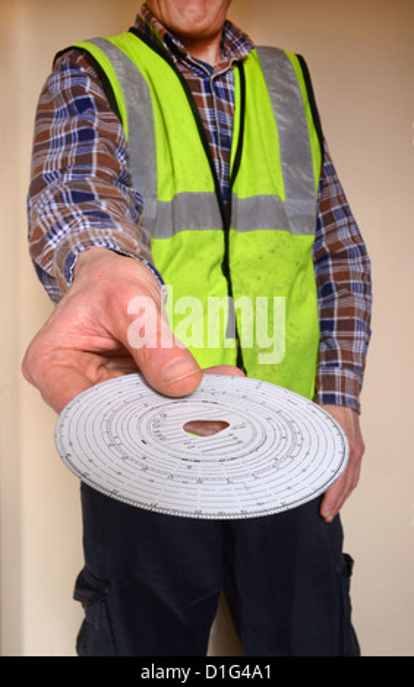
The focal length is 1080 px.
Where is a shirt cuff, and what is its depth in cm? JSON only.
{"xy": [98, 243], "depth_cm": 113.5}
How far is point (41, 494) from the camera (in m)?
1.86
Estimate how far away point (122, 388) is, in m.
1.09
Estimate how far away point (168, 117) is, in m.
1.42
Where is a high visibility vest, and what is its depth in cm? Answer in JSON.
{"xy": [242, 237], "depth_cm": 144.0}
